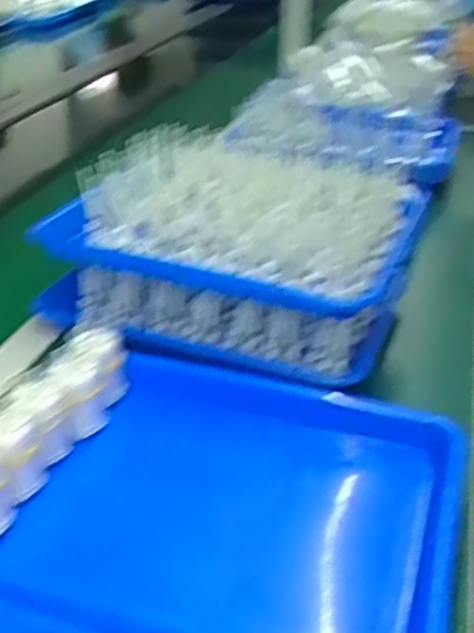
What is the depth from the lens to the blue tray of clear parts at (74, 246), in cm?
76.4
